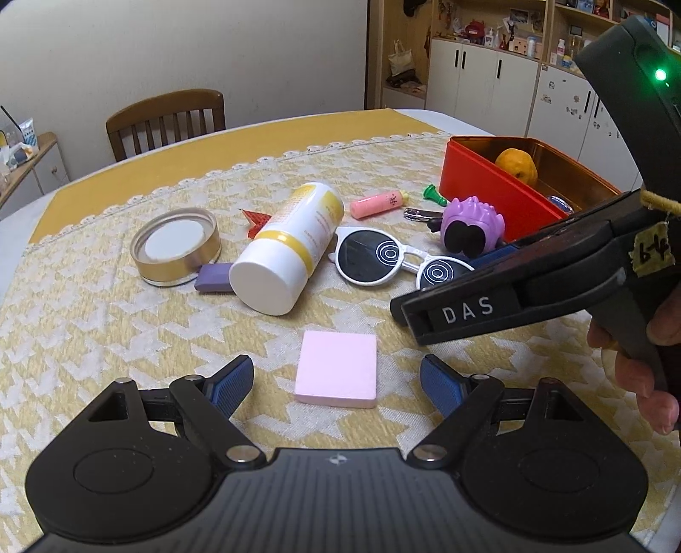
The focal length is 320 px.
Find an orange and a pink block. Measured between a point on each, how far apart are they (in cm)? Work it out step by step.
Orange: at (516, 162), depth ≈ 28.9 cm
Pink block: at (336, 365), depth ≈ 16.5 cm
Difference across the image ≈ 26.2 cm
Depth difference = 28.9 - 16.5 = 12.4 cm
Straight-line distance = sqrt(difference across the image^2 + depth difference^2) = sqrt(26.2^2 + 12.4^2) = 29.0 cm
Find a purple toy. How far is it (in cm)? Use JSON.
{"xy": [471, 227], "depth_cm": 21.7}
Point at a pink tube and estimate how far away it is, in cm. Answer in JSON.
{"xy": [362, 208], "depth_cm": 27.9}
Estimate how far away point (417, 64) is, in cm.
251.0
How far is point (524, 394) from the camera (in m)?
0.085
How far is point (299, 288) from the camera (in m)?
0.192
